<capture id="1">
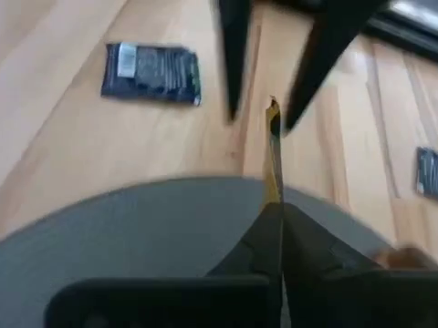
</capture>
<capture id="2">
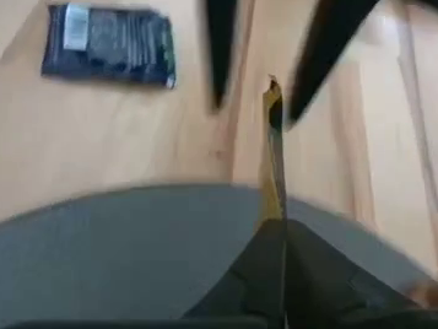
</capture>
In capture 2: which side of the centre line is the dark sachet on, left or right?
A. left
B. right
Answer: A.
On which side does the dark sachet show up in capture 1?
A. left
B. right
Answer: A.
